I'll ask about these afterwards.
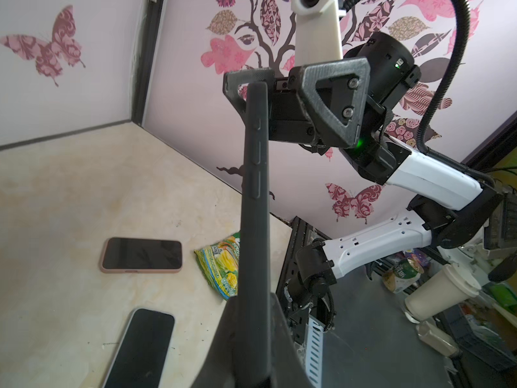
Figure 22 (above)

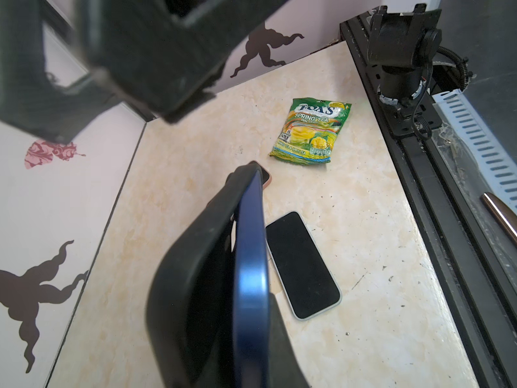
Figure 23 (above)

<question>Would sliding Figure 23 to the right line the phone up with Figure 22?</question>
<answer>no</answer>
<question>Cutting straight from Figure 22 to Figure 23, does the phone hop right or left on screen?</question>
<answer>right</answer>
